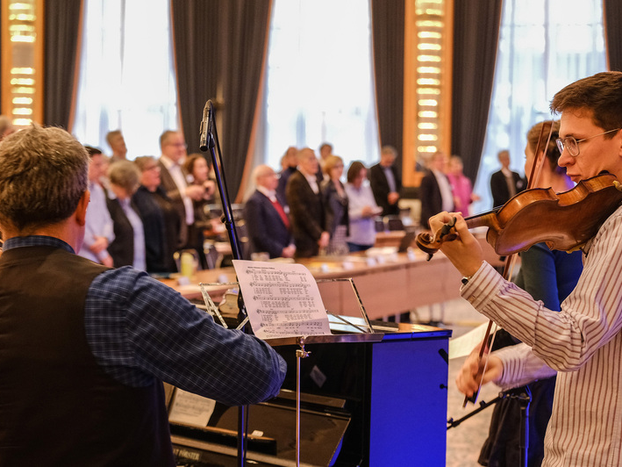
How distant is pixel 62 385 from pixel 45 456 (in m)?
0.13

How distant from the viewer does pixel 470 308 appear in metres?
8.38

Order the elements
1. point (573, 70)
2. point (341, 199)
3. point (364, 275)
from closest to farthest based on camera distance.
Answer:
point (364, 275)
point (341, 199)
point (573, 70)

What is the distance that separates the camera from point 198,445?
2412mm

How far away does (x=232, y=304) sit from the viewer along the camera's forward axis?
2.28m

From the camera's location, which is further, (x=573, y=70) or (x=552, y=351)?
(x=573, y=70)

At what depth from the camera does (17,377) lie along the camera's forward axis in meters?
1.35

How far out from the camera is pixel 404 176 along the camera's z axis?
1191 cm

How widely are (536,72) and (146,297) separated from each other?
11707 millimetres

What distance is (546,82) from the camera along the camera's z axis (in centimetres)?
1215

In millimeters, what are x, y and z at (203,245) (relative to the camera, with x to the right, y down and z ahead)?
(-879, 97, 6605)

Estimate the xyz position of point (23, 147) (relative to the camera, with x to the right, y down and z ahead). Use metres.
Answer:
(-0.51, -0.15, 1.42)

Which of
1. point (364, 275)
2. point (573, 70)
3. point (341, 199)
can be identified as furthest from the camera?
point (573, 70)

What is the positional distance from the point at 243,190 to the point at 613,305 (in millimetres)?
11496

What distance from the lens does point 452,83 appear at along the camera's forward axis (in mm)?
12096

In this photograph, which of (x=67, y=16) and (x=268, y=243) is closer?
(x=268, y=243)

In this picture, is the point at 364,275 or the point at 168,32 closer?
the point at 364,275

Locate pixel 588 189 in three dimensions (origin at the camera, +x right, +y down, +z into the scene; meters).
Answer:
(0.51, -0.08, 1.50)

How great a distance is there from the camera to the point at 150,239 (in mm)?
5827

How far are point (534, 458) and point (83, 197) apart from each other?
1783 mm

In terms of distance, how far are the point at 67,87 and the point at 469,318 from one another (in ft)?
25.8

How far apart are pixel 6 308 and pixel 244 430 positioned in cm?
86

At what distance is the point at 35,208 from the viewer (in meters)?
1.41
